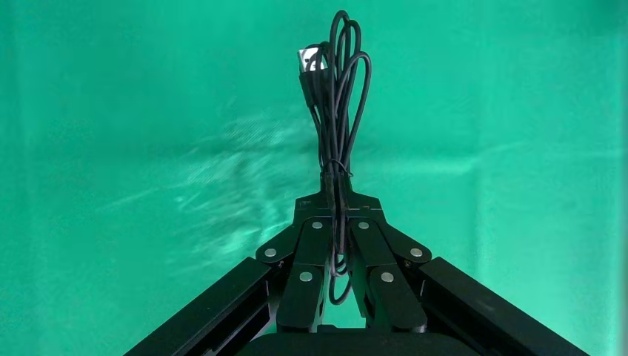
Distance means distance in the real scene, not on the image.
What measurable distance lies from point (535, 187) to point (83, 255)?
1.085ft

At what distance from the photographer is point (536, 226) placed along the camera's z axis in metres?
0.26

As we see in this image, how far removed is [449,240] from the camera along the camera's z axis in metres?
0.25

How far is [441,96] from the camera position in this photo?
0.23 metres

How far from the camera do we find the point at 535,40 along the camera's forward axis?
0.24 metres

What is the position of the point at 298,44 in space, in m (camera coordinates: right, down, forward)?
(-0.012, -0.093, 0.219)

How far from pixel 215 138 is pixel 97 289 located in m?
0.13

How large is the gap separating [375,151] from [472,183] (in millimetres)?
81

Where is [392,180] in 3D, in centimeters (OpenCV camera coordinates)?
(5.5, -0.1, 23.6)

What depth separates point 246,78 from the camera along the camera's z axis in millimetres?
216

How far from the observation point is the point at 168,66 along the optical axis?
8.16 inches

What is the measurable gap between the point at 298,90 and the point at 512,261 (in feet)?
0.70

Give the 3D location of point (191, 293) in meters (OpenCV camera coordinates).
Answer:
(-0.086, 0.077, 0.222)

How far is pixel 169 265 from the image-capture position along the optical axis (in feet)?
0.72

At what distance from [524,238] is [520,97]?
11.0 cm

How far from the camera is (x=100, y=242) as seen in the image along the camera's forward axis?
210 millimetres

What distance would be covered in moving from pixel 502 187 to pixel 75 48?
12.19 inches

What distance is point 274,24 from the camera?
215 mm
